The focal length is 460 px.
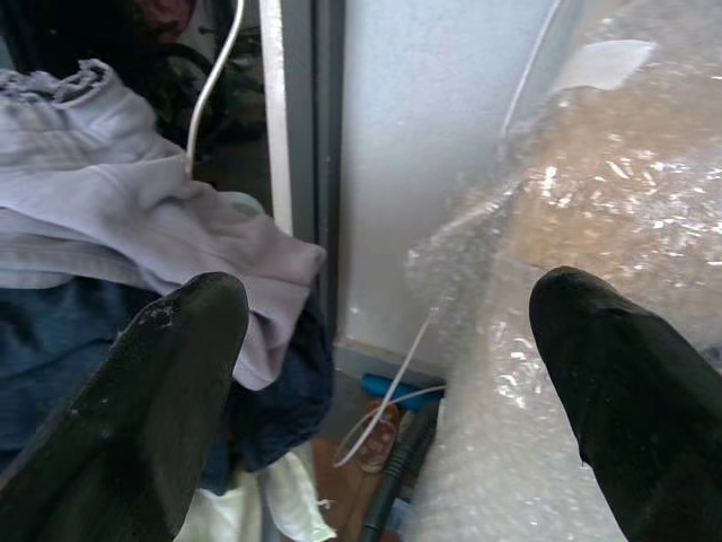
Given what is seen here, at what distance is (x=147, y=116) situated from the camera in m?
0.265

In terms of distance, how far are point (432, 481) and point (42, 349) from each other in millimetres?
225

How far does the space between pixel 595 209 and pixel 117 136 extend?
245mm

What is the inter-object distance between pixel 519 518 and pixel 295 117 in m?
0.643

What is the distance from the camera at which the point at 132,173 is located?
9.36 inches

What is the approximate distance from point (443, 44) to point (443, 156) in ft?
0.546

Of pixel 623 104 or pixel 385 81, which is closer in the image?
pixel 623 104

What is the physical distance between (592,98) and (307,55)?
57.2cm

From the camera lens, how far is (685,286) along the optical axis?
0.509 feet

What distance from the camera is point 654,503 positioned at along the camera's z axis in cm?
6.4

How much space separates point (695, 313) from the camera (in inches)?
6.19

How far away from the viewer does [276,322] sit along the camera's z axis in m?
0.266

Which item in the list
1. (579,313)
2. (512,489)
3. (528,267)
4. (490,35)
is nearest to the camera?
(579,313)

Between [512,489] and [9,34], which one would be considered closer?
[512,489]

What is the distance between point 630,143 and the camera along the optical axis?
155 millimetres

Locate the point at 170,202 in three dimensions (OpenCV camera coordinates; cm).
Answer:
(-11.1, -3.9, 25.7)

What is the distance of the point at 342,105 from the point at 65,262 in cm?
59.4

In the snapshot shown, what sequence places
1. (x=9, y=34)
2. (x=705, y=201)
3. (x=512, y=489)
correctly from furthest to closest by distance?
(x=9, y=34), (x=512, y=489), (x=705, y=201)

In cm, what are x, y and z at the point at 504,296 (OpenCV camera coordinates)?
(5.9, 1.1, 19.5)

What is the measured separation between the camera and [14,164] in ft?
0.733

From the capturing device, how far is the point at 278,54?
699mm

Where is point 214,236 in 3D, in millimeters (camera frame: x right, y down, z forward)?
(-91, -20, 270)

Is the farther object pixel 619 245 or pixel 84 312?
pixel 84 312
